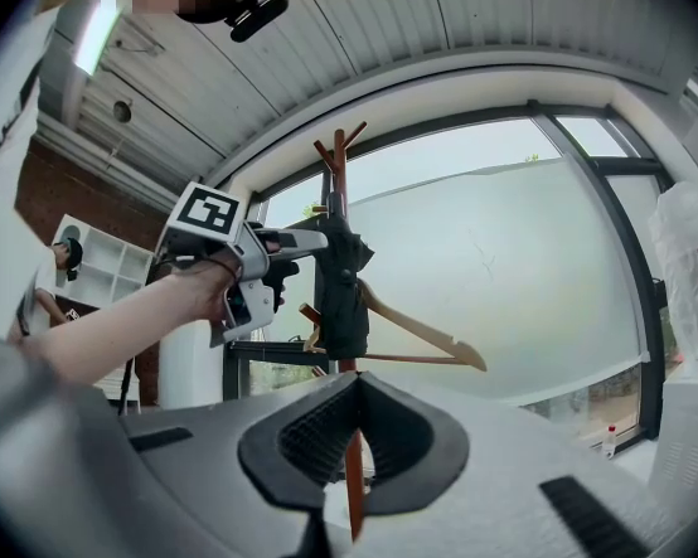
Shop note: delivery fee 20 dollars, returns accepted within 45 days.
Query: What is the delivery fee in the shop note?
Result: 20 dollars
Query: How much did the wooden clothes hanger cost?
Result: The photo can't show what the hanger cost, so I can't tell.
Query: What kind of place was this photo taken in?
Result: It is an indoor room with a ribbed white ceiling and a large dark-framed window.
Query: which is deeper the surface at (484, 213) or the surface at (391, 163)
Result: the surface at (391, 163)
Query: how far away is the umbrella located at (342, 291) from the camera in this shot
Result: 10.7 in
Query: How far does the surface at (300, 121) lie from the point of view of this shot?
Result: 47.7 in
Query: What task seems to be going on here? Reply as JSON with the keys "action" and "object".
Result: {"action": "hanging up or taking down with a hand-held gripper", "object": "dark folded item on the wooden stand"}
